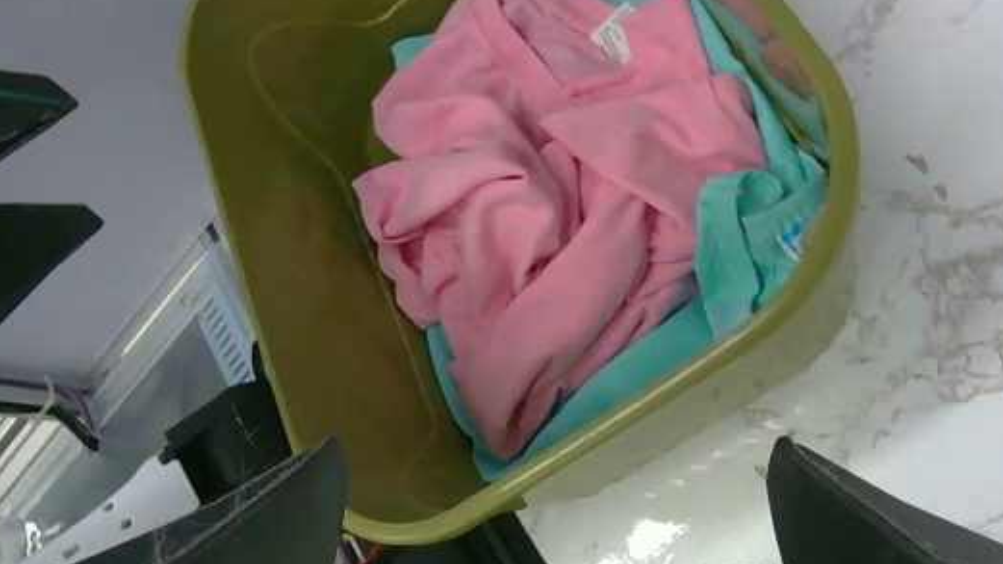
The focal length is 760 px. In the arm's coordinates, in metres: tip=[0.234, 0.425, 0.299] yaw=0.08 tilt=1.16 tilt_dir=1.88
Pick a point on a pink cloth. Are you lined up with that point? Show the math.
Pink cloth: at (532, 220)
Spot straight below the gripper: (810, 511)
Error right in the image ≈ -0.108 m
Error up in the image ≈ 0.144 m
Image right, in the arm's axes = (cos(yaw), sin(yaw)) = (cos(0.08), sin(0.08)) = (0.997, 0.080)
Image up, in the arm's axes = (-sin(yaw), cos(yaw)) = (-0.080, 0.997)
Move = error right · image right + error up · image up = -0.108 · (0.997, 0.080) + 0.144 · (-0.080, 0.997) = (-0.119, 0.135) m
New position = tip + move = (0.234, 0.425) + (-0.119, 0.135) = (0.115, 0.560) m
Length of the move = √((-0.119)² + 0.135²) = 0.180 m
Lined up (within 0.02 m)? 0.180 ≥ 0.02, so no
